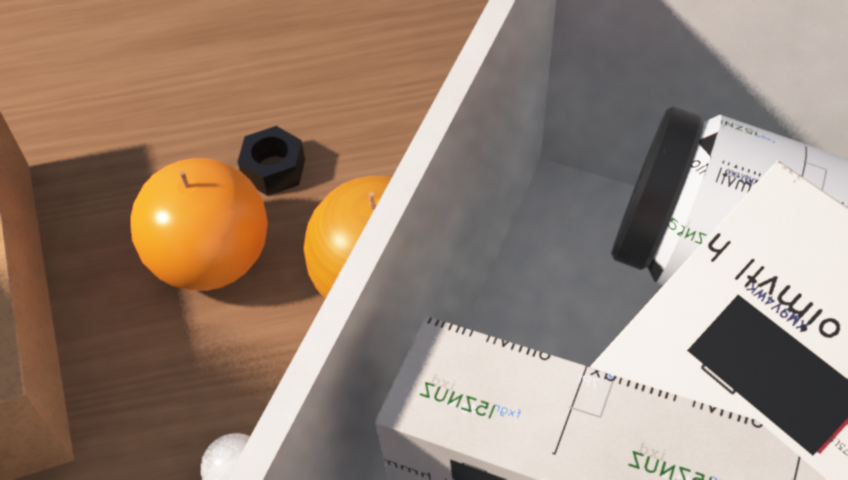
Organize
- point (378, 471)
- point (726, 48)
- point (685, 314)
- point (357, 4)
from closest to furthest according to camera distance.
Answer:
point (685, 314) → point (378, 471) → point (726, 48) → point (357, 4)

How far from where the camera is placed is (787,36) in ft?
1.461

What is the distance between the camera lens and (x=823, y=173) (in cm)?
37.5

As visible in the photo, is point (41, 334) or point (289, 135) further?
point (289, 135)

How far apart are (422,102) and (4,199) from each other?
23.6 cm

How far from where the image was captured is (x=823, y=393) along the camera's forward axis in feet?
1.010

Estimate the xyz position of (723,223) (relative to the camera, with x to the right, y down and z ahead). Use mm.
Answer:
(97, -5, 336)

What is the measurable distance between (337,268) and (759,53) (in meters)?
0.212

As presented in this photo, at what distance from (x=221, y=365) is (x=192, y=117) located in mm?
168

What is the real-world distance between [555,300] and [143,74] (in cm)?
28.8

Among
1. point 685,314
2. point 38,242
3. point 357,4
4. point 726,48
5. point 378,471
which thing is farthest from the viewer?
point 357,4

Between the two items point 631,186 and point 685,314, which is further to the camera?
point 631,186

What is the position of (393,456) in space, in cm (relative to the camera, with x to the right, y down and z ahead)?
(-1.0, 7.1, 33.7)

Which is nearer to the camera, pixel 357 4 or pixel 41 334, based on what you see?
pixel 41 334

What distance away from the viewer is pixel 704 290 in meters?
0.332

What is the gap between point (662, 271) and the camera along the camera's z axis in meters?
0.391

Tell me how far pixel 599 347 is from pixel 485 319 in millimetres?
57

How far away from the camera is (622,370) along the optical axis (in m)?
0.333

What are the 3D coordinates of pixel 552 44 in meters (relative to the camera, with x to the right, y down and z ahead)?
(0.062, -0.095, 0.502)

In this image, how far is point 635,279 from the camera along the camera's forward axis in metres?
0.524

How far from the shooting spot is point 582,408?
1.047 feet

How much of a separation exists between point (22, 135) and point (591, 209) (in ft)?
1.074

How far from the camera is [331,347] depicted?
315 millimetres
